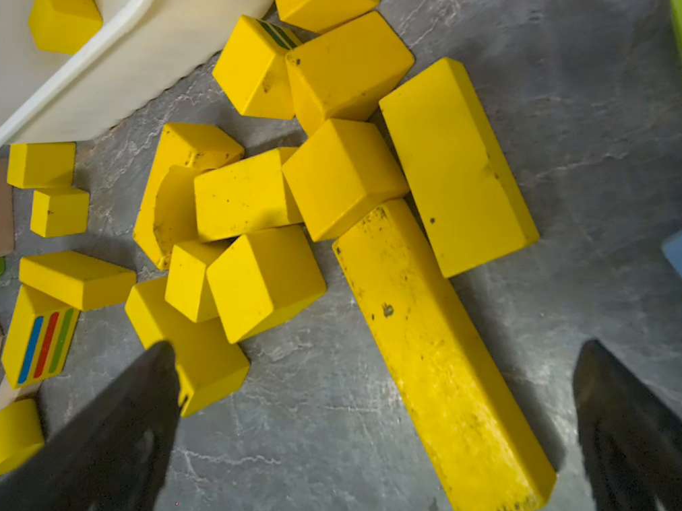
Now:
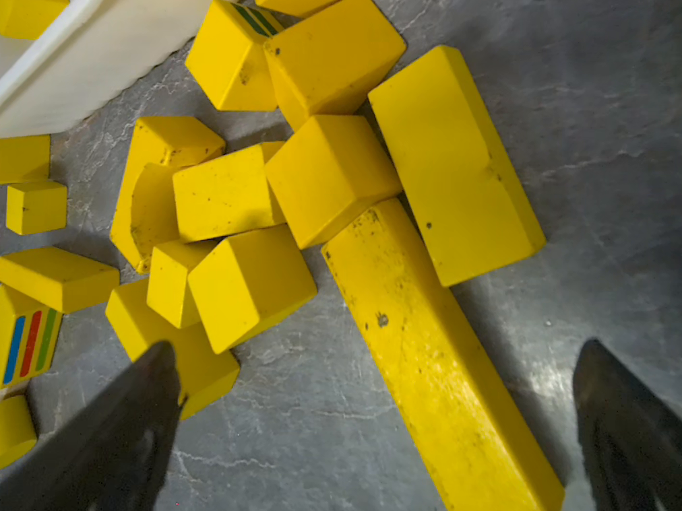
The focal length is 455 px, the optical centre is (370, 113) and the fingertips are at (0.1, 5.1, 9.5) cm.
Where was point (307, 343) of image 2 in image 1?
[316, 340]
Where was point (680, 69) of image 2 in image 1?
[658, 79]
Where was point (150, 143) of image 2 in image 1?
[176, 147]
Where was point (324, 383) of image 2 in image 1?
[331, 378]
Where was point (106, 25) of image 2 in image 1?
[144, 36]
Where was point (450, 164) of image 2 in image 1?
[452, 163]
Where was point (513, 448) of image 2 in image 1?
[508, 430]
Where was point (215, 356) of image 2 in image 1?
[229, 347]
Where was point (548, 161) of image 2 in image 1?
[542, 164]
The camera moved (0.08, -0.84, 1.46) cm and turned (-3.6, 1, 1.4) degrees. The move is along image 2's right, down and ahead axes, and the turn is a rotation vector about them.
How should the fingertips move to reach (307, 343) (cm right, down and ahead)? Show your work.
Same point in image 1: (316, 340)
Lens distortion: small
Corrected for the turn = (316, 340) rotated by (3.6, -1, -1.4) degrees = (315, 307)
Parallax in y = 307 - 343 = -36 px
Pixels from centre = 307 - 113 = 194 px
Depth = (focal length * move down - pixels from centre * move ahead) / parallax = (455 * (-0.84) - 194 * 1.46) / (-36) = (-382.2 - 283.24) / (-36) = -665.44 / (-36) = 18.5 cm
Right of the camera ≈ -2.6 cm
Down from the camera ≈ 8.8 cm
From the fingertips = (right, down, depth) - fingertips = (-2.6, 8.8, 18.5) - (0.1, 5.1, 9.5) = (-2.7, 3.7, 9.0) cm
Is that point where the fingertips would close? no
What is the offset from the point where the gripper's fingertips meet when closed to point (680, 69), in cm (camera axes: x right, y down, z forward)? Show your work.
Same point in image 1: (658, 79)
Lens distortion: small
Corrected for the turn = (658, 79) rotated by (3.6, -1, -1.4) degrees = (648, 44)
Parallax in x = 648 - 680 = -32 px
Pixels from centre = 648 - 370 = 278 px
Depth = (focal length * move right - pixels from centre * move ahead) / parallax = (455 * 0.08 - 278 * 1.46) / (-32) = (36.4 - 405.88) / (-32) = -369.48 / (-32) = 11.5 cm
Right of the camera = (x - centre x) * depth / focal length = (680 - 370) * 11.5 / 455 = 7.8 cm
Down from the camera = (y - centre y) * depth / focal length = (69 - 113) * 11.5 / 455 = -1.1 cm
From the fingertips = (right, down, depth) - fingertips = (7.8, -1.1, 11.5) - (0.1, 5.1, 9.5) = (7.7, -6.2, 2.0) cm
Is that point where the fingertips would close? no
